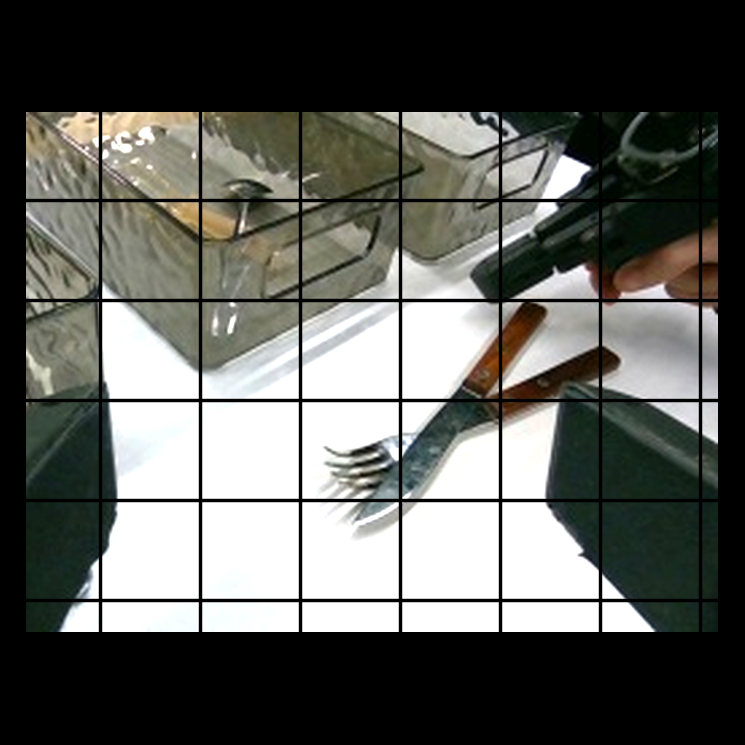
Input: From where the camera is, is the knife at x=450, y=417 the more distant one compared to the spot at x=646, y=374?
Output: No
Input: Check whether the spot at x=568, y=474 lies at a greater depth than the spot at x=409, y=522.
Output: No
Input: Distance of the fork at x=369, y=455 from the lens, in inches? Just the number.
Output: 10.6
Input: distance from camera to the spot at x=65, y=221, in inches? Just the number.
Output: 12.4
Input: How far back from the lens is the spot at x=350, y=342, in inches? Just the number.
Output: 12.9
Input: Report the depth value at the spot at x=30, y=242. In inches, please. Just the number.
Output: 8.8
